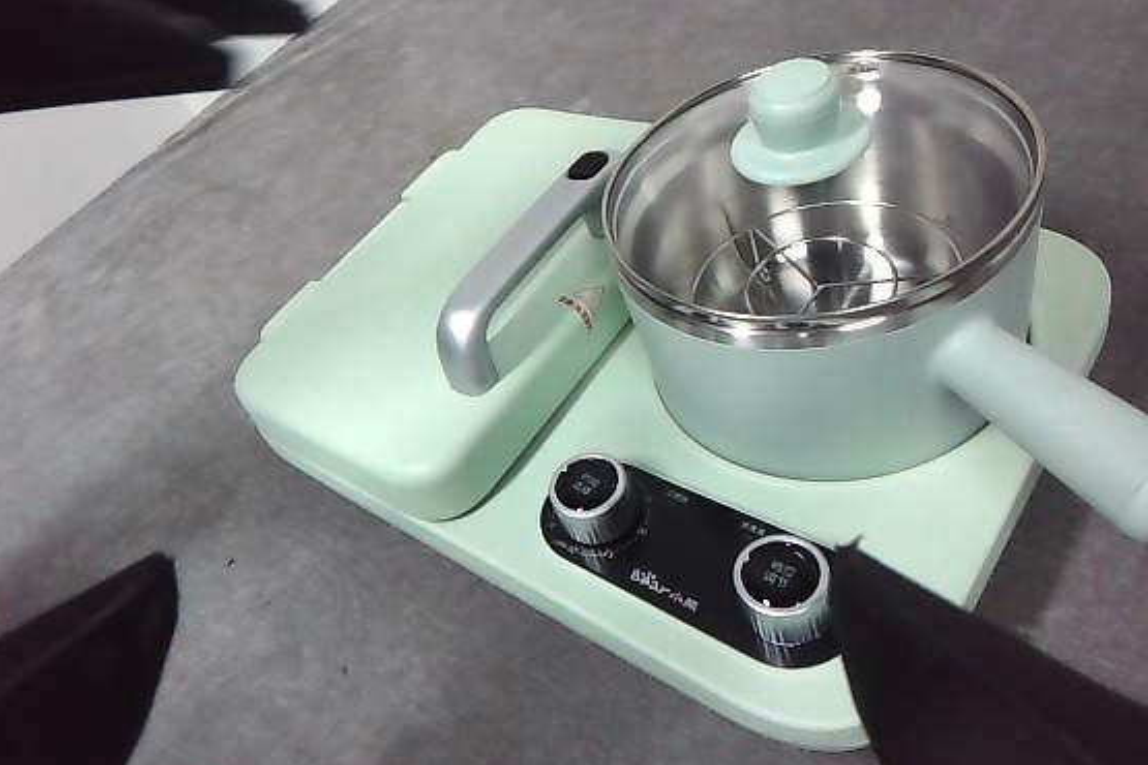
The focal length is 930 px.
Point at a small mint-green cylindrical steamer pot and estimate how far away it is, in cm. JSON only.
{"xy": [824, 226], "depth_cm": 38.7}
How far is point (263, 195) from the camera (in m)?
0.810
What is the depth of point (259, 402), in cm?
47.6
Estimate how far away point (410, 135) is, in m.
0.797
